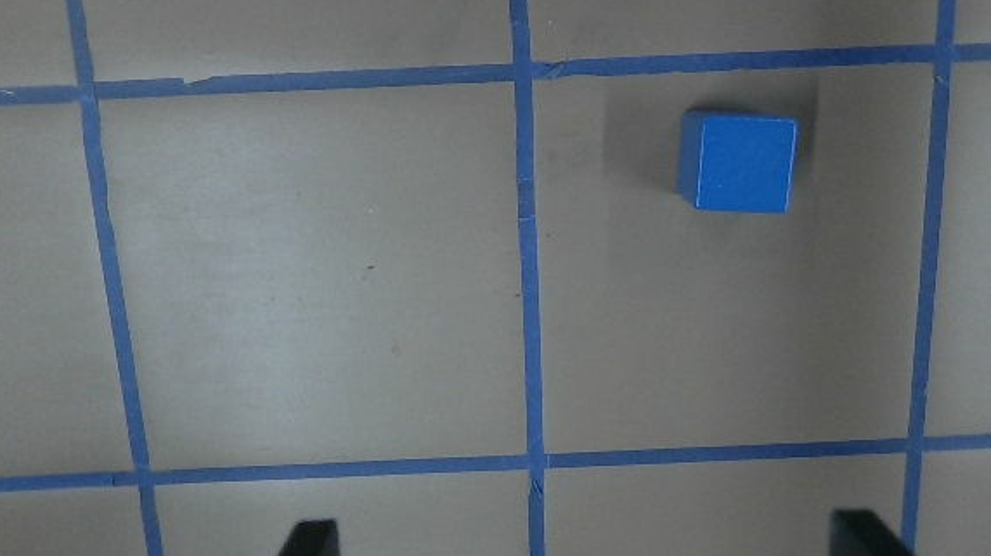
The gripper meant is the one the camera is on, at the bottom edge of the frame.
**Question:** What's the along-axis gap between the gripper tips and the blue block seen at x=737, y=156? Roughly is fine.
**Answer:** 262mm

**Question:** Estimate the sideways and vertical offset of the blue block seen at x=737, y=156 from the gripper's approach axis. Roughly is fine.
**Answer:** 99mm right, then 79mm up

